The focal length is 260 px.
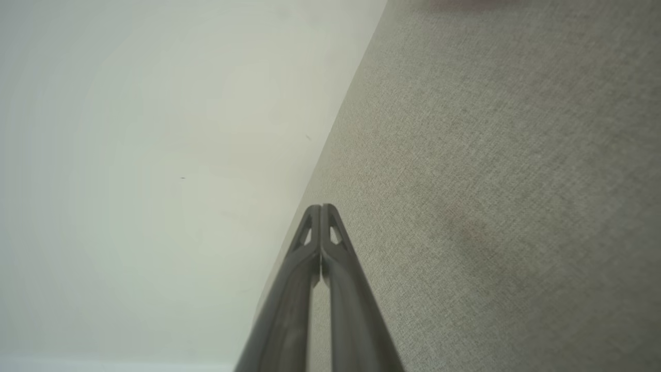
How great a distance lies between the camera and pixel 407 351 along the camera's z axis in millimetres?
162

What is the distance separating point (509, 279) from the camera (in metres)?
0.121

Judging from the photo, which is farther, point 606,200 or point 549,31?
point 549,31

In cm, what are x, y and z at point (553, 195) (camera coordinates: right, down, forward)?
(10.1, -0.5, 11.2)

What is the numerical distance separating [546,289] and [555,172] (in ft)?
0.174

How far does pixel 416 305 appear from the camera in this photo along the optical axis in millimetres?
165

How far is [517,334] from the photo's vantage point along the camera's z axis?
0.113 metres

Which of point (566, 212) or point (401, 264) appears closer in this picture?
point (566, 212)

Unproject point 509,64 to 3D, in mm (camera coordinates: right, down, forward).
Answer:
(106, -83, 145)

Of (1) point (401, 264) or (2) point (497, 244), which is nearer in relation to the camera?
(2) point (497, 244)

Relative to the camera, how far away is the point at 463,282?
0.141 meters

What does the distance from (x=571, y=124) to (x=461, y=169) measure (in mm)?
57

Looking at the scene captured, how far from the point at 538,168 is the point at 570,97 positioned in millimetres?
35

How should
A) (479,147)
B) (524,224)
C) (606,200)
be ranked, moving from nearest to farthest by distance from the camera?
1. (606,200)
2. (524,224)
3. (479,147)

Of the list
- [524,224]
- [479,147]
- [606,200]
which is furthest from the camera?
[479,147]

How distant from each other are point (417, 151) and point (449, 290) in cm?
10.5

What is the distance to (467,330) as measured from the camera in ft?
0.436

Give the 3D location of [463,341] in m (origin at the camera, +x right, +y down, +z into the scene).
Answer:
(0.071, 0.073, 0.133)

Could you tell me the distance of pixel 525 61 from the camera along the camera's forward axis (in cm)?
13.6

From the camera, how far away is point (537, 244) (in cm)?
11.4

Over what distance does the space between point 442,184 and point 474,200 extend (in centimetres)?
2.7

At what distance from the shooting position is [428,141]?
7.45 inches

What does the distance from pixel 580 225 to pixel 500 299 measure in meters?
0.048
